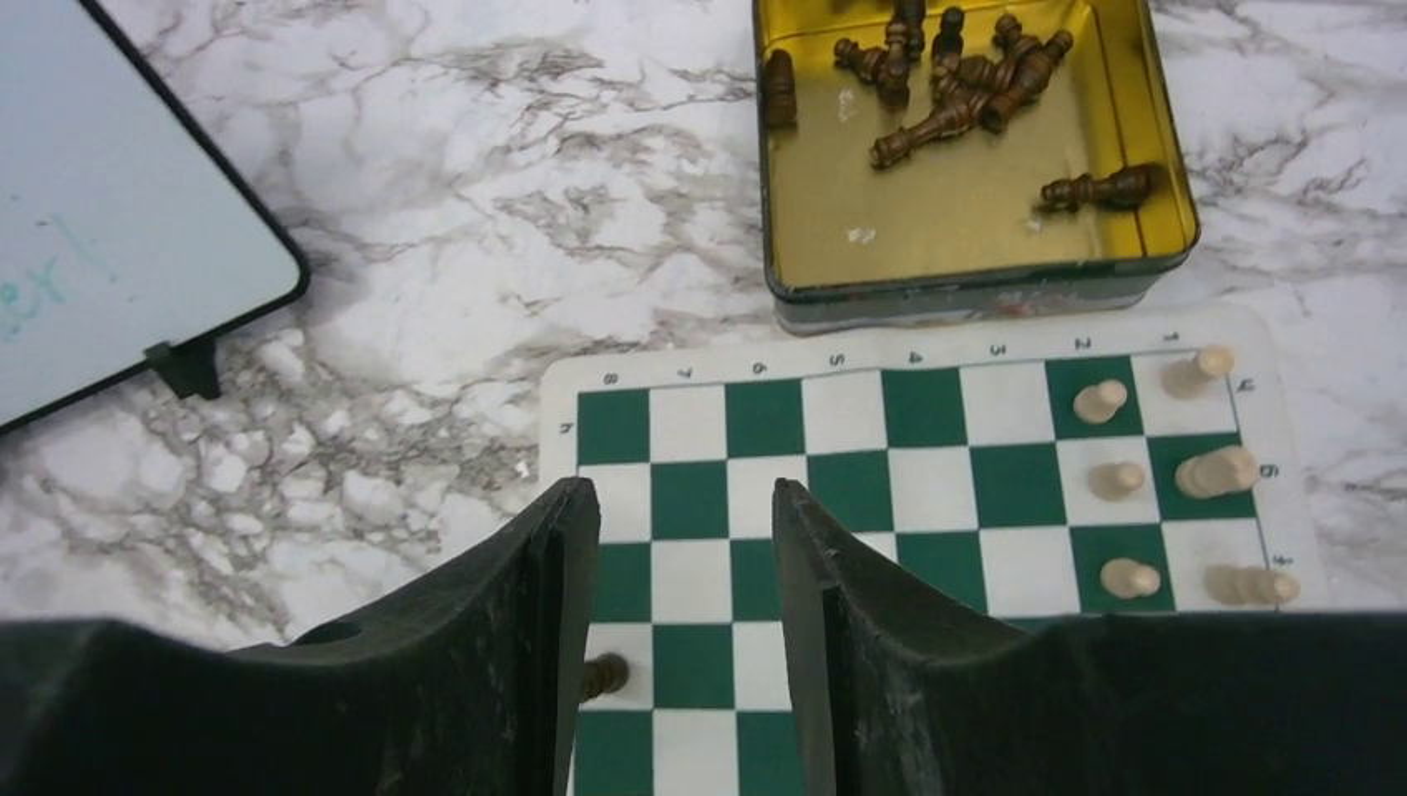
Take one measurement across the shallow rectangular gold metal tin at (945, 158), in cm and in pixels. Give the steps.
Real size ≈ 18.4 cm
Opposite edges: (762, 166), (1178, 148)
Apparent size = √((1178 - 762)² + (166 - 148)²) = 416 px
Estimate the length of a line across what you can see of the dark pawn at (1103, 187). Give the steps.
Real size ≈ 4.7 cm
Opposite edges: (1040, 190), (1151, 186)
Apparent size = √((1151 - 1040)² + (190 - 186)²) = 111 px
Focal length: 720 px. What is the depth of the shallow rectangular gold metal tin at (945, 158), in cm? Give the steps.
Distance from the camera = focal length × real size / apparent size = 720 × 18.4 / 416 = 31.8 cm
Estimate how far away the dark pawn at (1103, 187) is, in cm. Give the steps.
Distance from the camera = focal length × real size / apparent size = 720 × 4.7 / 111 = 30.5 cm
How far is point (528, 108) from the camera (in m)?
0.412
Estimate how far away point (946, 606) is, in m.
0.082
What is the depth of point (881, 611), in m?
0.079
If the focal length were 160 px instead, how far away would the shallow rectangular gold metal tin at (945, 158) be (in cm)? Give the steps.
Distance from the camera = focal length × real size / apparent size = 160 × 18.4 / 416 = 7.1 cm
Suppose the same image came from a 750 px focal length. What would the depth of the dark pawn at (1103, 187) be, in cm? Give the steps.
Distance from the camera = focal length × real size / apparent size = 750 × 4.7 / 111 = 31.8 cm
